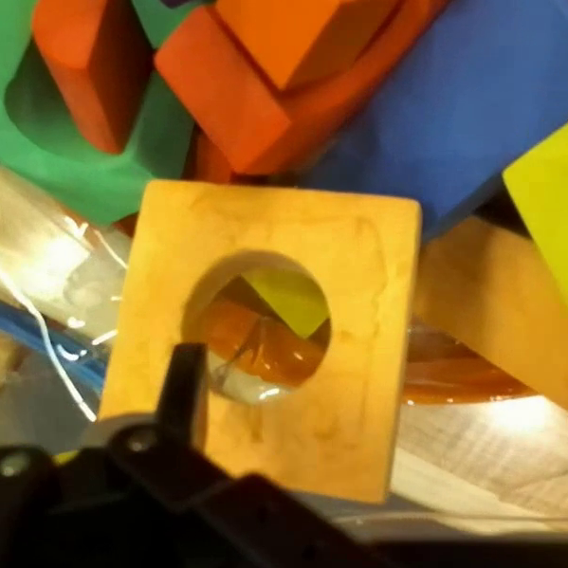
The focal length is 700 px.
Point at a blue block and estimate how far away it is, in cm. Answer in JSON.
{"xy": [509, 64], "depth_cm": 14.8}
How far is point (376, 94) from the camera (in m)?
0.176
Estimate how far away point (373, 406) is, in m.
0.165
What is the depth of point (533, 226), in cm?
15.2
